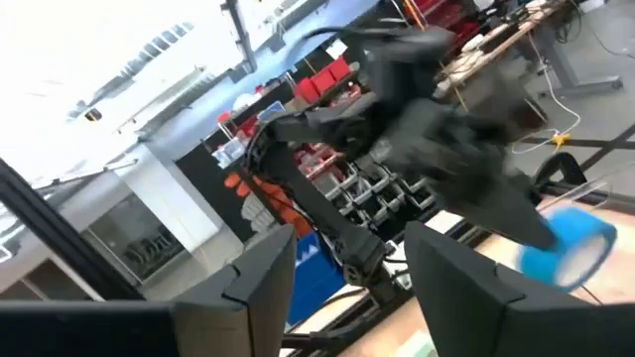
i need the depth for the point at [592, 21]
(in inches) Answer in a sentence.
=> From the viewpoint of this photo, the point at [592, 21] is 109.9 in away.
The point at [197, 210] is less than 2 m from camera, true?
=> no
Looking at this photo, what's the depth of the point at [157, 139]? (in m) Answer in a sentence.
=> The point at [157, 139] appears at a camera distance of 4.399 m.
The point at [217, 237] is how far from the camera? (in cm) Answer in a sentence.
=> The z-distance from the camera to the point at [217, 237] is 475.2 cm.
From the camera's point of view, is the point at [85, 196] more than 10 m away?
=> no
